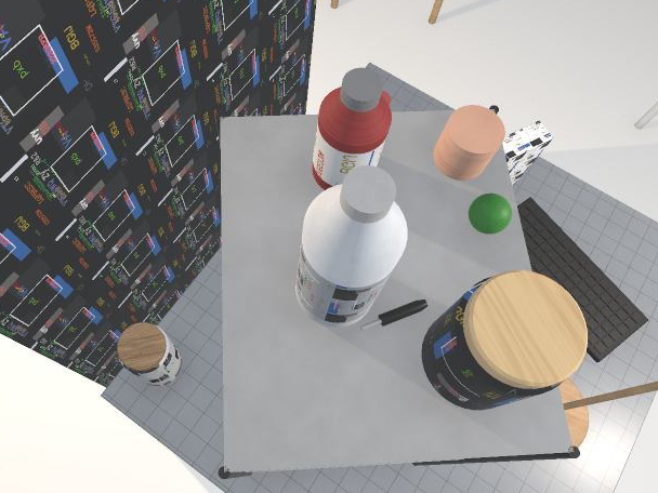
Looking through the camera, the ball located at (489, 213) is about 18.9 in away.
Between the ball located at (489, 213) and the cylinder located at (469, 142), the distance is 2.5 in.
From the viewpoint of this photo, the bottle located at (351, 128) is 16.7 in away.
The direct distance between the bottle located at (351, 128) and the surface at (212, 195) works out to 35.4 in.
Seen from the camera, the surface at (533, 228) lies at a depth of 42.7 in.
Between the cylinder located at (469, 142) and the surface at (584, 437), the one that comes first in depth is the cylinder located at (469, 142).
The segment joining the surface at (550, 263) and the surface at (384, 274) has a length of 31.4 in.
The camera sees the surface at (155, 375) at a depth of 32.8 in.
